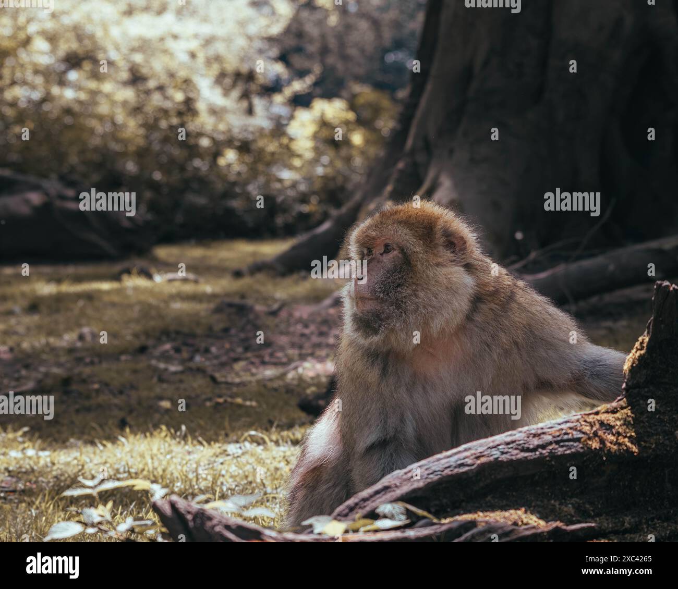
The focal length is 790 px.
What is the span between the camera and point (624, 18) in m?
8.19

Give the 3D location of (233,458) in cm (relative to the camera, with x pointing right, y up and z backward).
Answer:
(-64, -101, -482)

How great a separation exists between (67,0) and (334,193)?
897 cm

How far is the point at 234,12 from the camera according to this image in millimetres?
22578

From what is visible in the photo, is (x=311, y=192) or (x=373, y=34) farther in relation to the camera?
(x=373, y=34)

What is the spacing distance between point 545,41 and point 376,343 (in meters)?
6.34

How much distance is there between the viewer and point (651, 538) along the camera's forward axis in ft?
8.02

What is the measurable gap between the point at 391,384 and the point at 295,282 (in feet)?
22.5

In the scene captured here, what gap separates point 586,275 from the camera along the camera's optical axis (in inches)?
282

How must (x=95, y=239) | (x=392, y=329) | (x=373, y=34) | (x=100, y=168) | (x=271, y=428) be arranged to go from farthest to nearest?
(x=373, y=34), (x=100, y=168), (x=95, y=239), (x=271, y=428), (x=392, y=329)

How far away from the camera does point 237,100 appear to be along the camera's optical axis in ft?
66.0

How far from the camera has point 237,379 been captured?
6.82 meters

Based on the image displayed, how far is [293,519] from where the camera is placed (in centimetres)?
341

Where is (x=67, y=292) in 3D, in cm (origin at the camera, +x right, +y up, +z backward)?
(-338, 3, -977)

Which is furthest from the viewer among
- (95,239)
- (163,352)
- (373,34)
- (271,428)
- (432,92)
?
(373,34)

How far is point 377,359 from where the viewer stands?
10.3 ft

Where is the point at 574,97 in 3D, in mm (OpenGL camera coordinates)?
(2486, 2080, -8297)

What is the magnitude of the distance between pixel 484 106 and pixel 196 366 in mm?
4139

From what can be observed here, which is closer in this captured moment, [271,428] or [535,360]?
[535,360]

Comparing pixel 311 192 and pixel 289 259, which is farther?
pixel 311 192

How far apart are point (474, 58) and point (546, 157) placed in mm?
1345

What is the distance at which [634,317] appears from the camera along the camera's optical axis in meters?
7.50

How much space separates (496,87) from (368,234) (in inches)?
228
